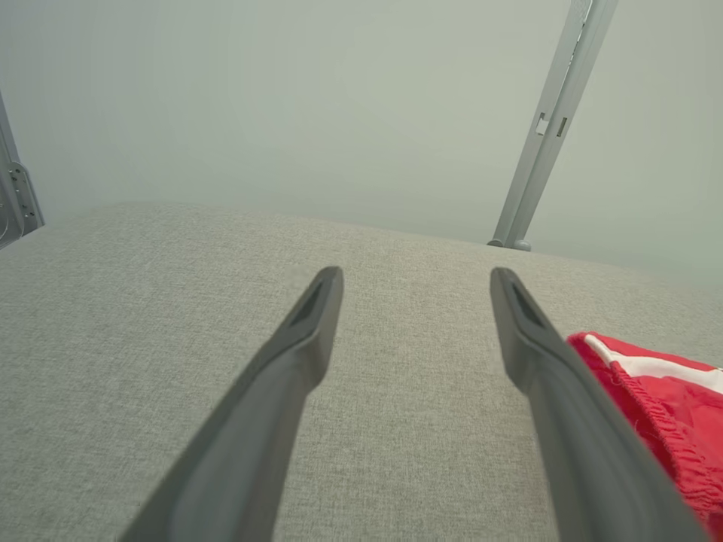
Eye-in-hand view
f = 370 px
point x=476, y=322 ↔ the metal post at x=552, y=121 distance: 410 millimeters.
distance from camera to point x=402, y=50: 515 millimeters.
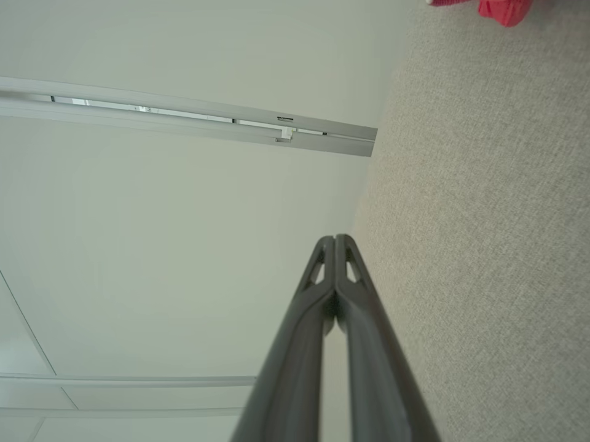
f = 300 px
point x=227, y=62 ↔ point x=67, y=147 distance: 354 millimeters.
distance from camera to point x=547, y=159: 147 millimeters.
